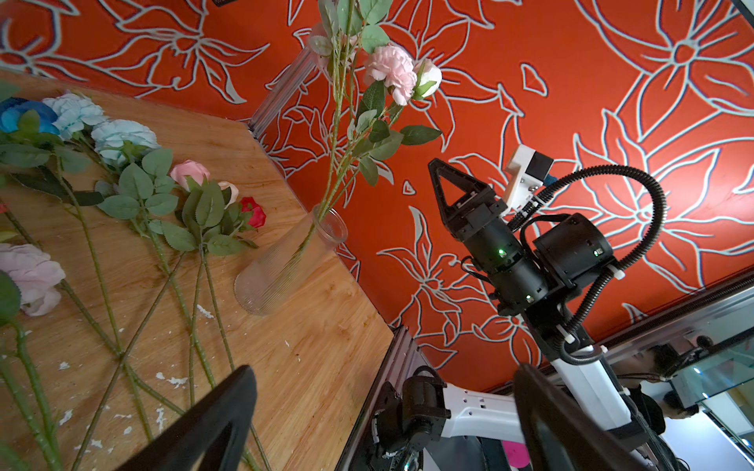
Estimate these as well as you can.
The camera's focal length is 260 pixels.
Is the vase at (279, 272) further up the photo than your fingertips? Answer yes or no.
yes
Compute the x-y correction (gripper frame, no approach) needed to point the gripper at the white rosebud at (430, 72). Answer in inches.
right: 3.3 inches, up: 4.1 inches
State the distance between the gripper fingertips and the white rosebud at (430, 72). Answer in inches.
17.7 inches
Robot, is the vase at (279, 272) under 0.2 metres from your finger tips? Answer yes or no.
no
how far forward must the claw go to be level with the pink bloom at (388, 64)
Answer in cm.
33.5 centimetres
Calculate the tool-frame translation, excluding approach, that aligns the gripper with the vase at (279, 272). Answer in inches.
left: 6.3 inches, down: 6.2 inches
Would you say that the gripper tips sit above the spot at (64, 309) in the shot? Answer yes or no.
no
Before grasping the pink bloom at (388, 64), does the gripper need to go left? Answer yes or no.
no
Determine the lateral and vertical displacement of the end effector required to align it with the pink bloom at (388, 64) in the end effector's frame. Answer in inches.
right: 0.5 inches, up: 4.3 inches
